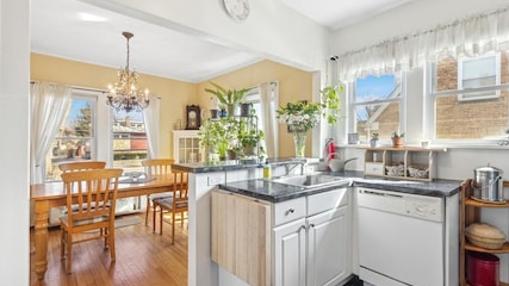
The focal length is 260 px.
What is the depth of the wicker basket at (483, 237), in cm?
183.0
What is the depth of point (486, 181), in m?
1.845
